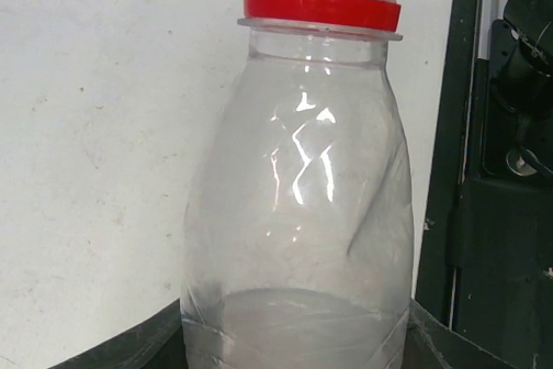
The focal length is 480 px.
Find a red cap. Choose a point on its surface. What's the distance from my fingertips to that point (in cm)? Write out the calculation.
Where the fingertips would meet: at (301, 293), depth ≈ 14.9 cm
Red cap: at (280, 3), depth ≈ 8.3 cm
Forward = object depth - fingertip depth = 8.3 - 14.9 = -6.6 cm
Right of the fingertips ≈ -0.1 cm
Down from the fingertips ≈ -5.8 cm
Distance = √(forward² + right² + down²) = √((-6.6)² + (-0.1)² + (-5.8)²) = 8.8 cm
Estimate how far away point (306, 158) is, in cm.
8.9
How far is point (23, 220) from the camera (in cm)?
39.1
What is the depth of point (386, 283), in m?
0.097
